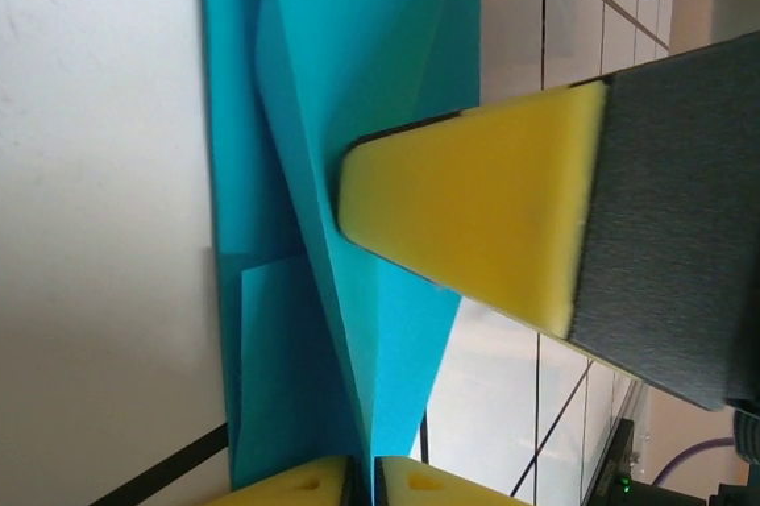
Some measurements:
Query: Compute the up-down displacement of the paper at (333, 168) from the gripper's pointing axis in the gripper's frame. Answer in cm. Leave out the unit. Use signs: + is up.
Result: +5.1
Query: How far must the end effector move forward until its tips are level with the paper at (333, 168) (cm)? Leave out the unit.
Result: 2.1
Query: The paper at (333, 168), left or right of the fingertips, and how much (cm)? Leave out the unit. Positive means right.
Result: -0.6
